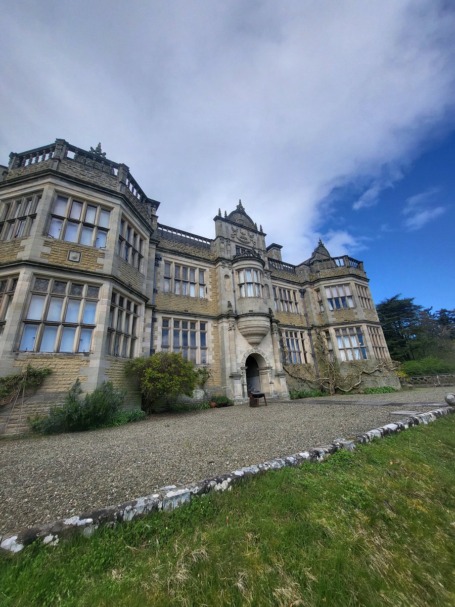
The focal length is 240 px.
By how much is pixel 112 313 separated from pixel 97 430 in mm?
4560

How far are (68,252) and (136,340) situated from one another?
15.2 feet

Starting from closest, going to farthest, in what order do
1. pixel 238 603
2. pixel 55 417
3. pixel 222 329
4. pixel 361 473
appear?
pixel 238 603
pixel 361 473
pixel 55 417
pixel 222 329

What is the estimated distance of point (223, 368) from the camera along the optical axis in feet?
45.3

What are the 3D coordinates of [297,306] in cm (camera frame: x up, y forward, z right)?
(-29, 2056, 610)

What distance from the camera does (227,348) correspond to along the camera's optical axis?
1398cm

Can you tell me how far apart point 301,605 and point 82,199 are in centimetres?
1297

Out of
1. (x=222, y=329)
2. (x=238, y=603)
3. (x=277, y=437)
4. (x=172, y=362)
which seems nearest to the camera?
(x=238, y=603)

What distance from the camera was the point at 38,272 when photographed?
8.45 meters

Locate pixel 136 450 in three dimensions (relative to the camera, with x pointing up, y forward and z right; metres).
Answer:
(-2.80, 4.50, -1.73)

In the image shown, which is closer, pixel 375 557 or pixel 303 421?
pixel 375 557

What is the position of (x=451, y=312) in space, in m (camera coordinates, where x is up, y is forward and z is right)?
(-1.89, 47.78, 45.28)

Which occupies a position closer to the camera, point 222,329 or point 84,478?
point 84,478

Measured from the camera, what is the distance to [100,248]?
9953 mm

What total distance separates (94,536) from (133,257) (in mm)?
11509

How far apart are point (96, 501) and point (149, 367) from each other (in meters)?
7.00

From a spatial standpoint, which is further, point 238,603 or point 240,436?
point 240,436

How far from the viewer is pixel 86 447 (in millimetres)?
4859

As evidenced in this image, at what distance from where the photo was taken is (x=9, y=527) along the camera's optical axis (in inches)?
89.1

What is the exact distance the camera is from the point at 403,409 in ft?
24.0

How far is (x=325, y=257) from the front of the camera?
2333 centimetres

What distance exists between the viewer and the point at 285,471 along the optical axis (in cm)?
307

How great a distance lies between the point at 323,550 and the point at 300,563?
27 centimetres
